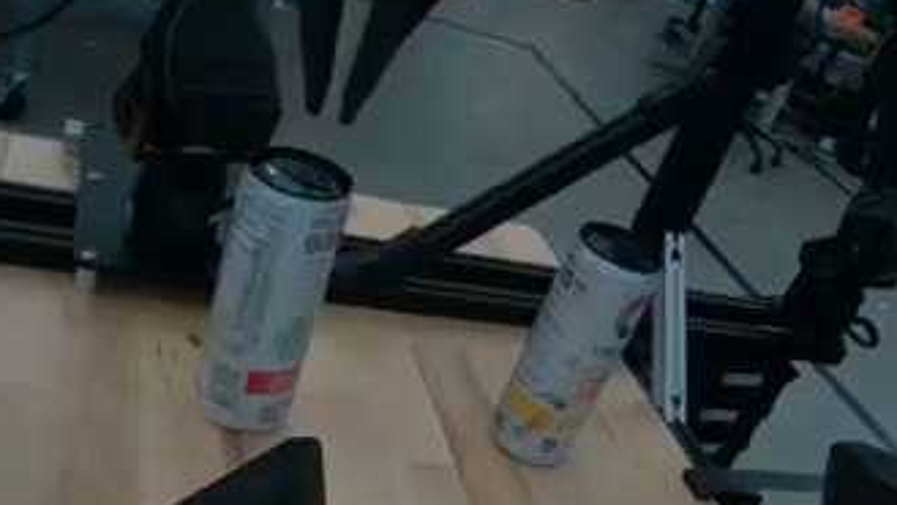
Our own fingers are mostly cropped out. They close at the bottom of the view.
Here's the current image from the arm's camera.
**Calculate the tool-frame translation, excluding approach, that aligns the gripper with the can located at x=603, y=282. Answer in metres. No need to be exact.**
right: 0.04 metres, down: 0.09 metres

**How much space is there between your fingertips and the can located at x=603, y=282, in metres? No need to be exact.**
0.41 metres

